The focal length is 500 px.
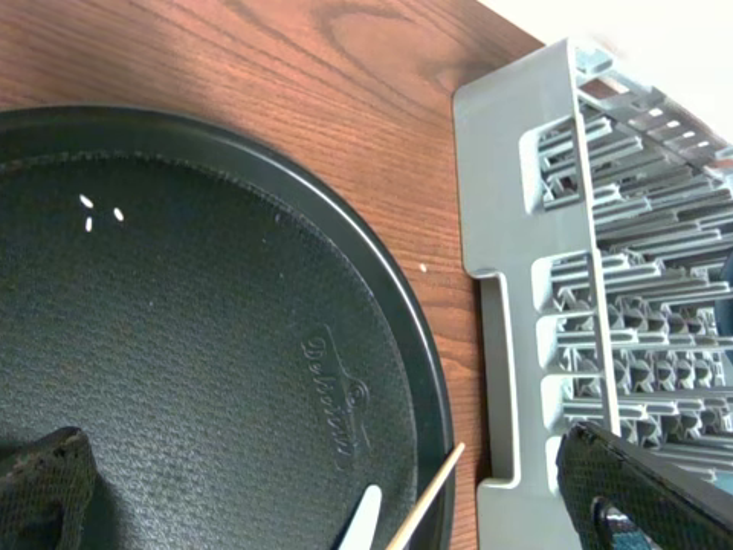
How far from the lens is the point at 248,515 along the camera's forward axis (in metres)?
0.25

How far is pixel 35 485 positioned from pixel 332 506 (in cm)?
23.2

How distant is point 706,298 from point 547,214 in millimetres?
200

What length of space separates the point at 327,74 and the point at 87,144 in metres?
0.17

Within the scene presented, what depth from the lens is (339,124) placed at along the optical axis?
339 mm

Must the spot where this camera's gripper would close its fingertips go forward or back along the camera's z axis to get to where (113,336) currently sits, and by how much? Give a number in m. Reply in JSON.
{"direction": "forward", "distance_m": 0.126}

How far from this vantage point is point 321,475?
282 mm

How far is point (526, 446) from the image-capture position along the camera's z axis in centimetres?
34.3

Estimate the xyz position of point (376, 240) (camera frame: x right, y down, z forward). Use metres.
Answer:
(0.005, -0.021, 0.311)

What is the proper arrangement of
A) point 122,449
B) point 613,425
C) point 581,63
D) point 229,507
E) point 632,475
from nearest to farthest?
point 632,475, point 122,449, point 229,507, point 613,425, point 581,63

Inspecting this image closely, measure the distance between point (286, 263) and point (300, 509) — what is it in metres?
0.14

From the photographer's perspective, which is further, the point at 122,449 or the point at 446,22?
the point at 446,22

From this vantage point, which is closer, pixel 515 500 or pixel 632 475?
pixel 632 475

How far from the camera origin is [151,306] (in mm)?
234

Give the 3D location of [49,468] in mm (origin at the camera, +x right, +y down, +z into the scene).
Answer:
(-52, 32, 77)

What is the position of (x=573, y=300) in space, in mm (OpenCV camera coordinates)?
(134, 16, 335)

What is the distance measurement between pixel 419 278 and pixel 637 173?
301 mm

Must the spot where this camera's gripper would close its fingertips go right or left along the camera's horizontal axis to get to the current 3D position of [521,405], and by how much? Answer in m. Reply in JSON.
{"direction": "right", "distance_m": 0.114}

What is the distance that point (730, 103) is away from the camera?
2.262ft

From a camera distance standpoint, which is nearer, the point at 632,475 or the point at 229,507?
the point at 632,475

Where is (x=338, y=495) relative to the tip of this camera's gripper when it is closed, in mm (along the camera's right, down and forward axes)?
(-8, 94, 192)

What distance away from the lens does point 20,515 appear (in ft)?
0.23

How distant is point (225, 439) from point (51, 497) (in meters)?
0.18

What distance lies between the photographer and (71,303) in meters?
0.21

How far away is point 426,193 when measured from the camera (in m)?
0.39

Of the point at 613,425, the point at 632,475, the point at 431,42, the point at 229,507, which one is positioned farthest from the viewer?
the point at 431,42

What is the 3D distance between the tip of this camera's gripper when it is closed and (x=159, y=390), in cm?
16.5
